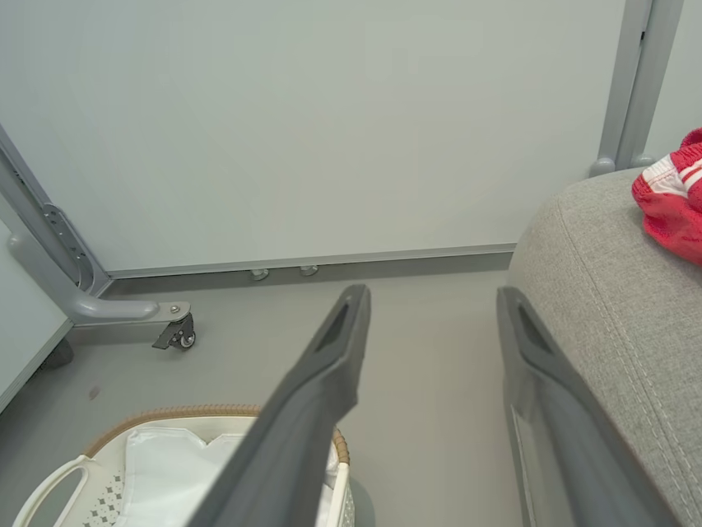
The camera's distance to the surface at (254,57) comes out to 589 mm.
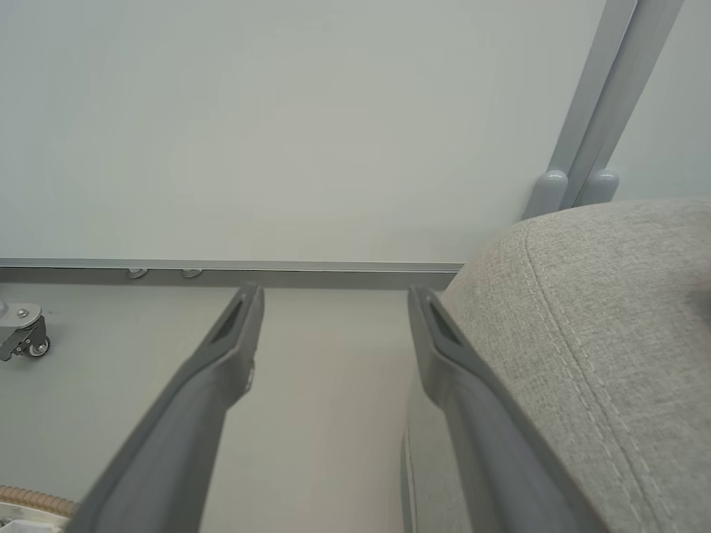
The camera's distance to the seat near (589,333) comes out to 164 mm.
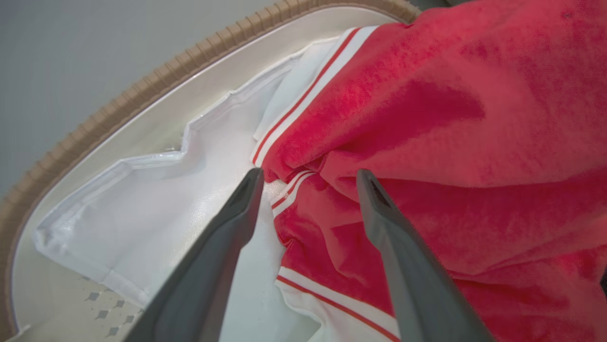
The camera's distance to the garment near (313,199) comes out to 182 mm.
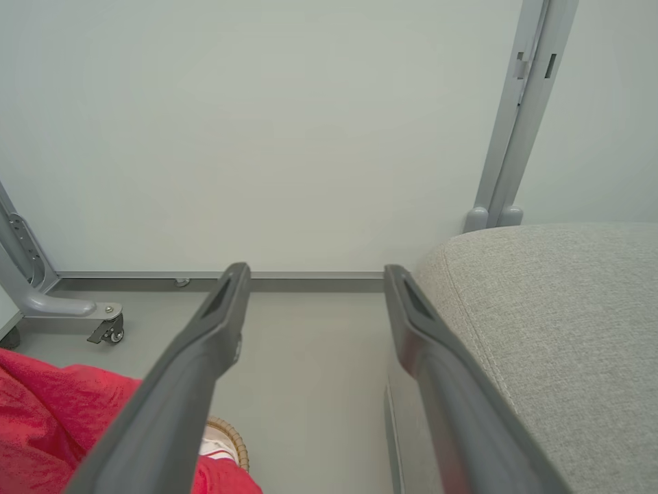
The camera's distance to the seat near (606,322) comes out to 260 mm.
